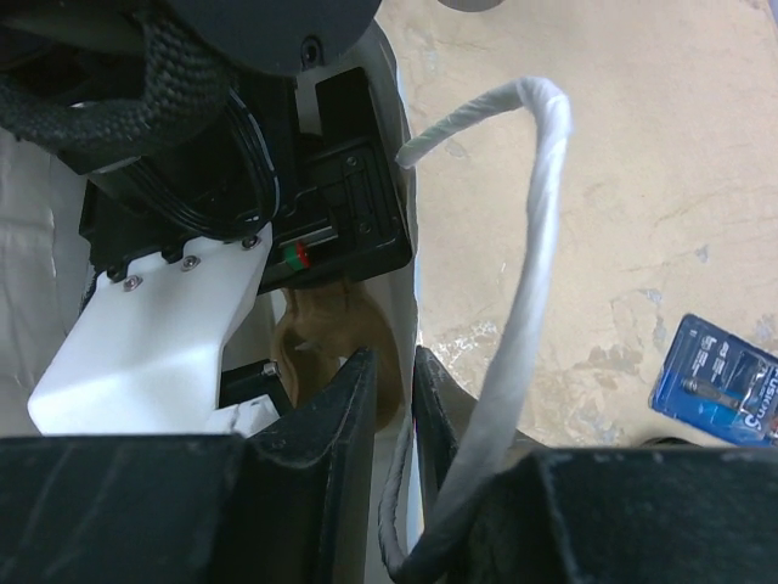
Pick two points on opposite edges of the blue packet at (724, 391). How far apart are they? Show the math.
True size ≈ 10.0 cm
Endpoints: (708, 432), (745, 343)
Apparent size = √((745 - 708)² + (432 - 343)²) = 96 px
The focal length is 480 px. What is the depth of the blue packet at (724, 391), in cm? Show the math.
Depth = focal length · true size / apparent size = 480 · 10.0 / 96 = 50.0 cm
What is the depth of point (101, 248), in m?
0.155
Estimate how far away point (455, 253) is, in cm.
43.2
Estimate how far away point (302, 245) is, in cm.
15.3
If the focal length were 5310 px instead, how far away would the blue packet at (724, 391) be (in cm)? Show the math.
Depth = focal length · true size / apparent size = 5310 · 10.0 / 96 = 553.1 cm
